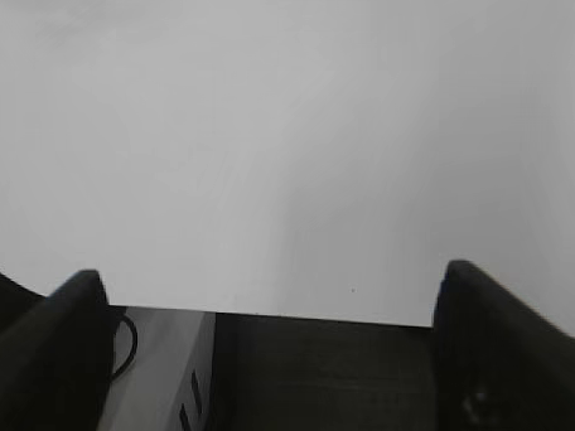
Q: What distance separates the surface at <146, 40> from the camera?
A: Around 24.3 centimeters.
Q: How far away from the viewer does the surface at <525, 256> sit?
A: Around 27.4 centimeters.
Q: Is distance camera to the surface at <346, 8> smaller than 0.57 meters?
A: Yes.
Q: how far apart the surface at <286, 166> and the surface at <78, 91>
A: Around 9.0 centimeters.
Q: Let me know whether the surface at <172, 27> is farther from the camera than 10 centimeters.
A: Yes.
